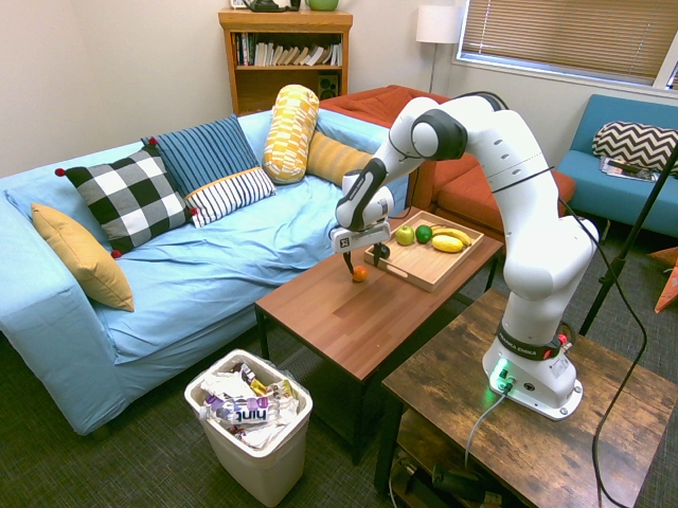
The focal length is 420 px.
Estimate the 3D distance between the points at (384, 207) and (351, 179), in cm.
13.2
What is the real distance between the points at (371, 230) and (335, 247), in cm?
12.8
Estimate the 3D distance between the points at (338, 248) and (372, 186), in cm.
32.9
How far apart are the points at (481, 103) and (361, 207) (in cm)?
38.8
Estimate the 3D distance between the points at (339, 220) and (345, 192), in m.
0.12
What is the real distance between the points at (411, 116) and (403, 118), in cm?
2.9
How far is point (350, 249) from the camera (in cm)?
134.5
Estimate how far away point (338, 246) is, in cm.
132.5
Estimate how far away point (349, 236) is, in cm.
132.3
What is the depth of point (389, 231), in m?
1.36
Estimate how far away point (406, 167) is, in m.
1.01
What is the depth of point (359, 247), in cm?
135.4
